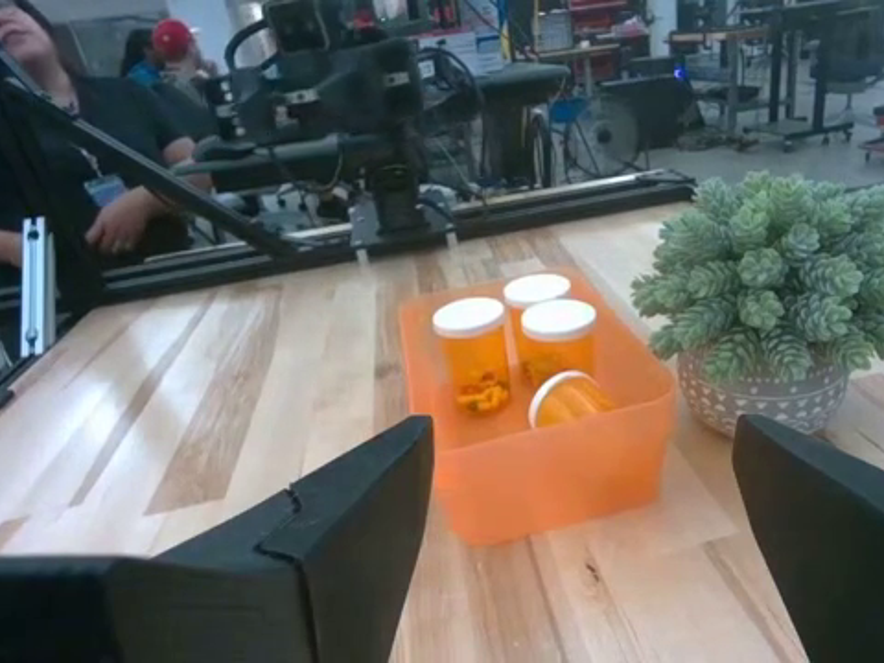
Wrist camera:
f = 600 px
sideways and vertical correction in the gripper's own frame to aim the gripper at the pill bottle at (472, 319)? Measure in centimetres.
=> left 4.5 cm; down 6.6 cm
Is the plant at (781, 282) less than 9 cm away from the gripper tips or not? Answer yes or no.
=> no
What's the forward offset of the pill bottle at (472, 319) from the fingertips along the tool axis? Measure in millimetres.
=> 255 mm
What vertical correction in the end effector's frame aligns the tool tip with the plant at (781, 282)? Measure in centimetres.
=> down 2.2 cm
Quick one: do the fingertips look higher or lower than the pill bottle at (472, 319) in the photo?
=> lower
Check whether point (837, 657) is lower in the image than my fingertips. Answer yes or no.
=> yes
